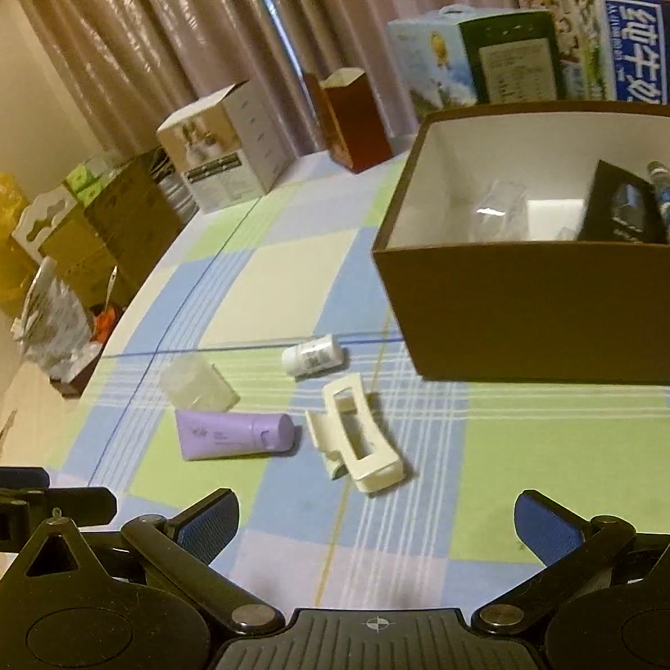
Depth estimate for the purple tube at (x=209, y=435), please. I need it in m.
Approx. 0.321 m.
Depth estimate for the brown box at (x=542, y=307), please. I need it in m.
Approx. 0.228 m.
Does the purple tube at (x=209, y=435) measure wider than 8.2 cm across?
No.
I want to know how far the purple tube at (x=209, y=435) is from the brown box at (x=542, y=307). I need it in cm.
Approx. 26.0 cm.
